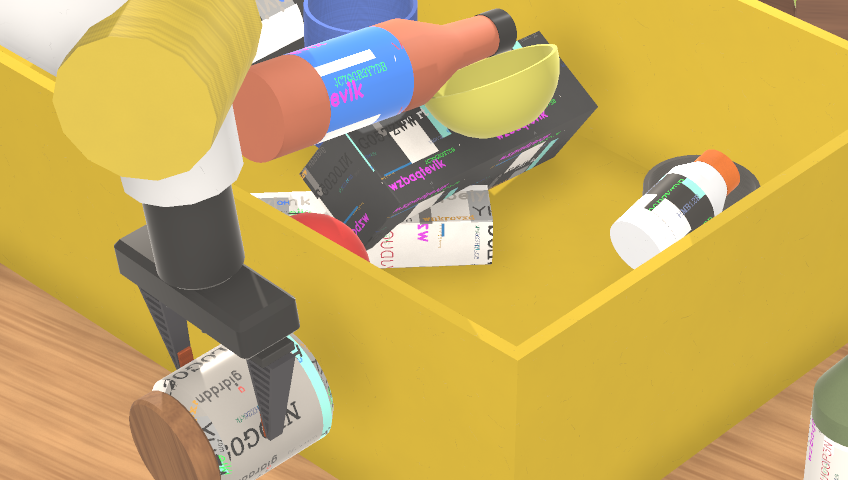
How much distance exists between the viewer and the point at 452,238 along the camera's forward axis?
1.862 meters

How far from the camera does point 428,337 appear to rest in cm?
157.0

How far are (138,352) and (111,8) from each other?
1.392 feet

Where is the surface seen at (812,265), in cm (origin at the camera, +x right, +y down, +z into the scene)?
(24.3, 1.6, 173.2)

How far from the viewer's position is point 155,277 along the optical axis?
5.062 feet

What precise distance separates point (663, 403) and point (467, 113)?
25.7cm

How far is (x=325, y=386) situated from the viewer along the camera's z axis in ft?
5.218

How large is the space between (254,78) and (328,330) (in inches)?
6.94

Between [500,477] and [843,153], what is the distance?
0.311 metres

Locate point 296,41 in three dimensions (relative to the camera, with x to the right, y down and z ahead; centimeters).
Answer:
(-9.5, -14.7, 204.9)

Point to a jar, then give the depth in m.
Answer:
(225, 419), 1.556 m

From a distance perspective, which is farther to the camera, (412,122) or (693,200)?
(412,122)

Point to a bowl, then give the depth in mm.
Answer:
[501,97], 1796 mm

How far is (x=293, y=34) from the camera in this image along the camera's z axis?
6.705 ft

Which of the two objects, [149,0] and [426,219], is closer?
[149,0]

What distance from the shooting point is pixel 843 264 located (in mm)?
1763

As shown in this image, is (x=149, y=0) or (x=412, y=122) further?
(x=412, y=122)

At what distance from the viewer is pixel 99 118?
1.429 meters

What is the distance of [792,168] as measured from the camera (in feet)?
5.498
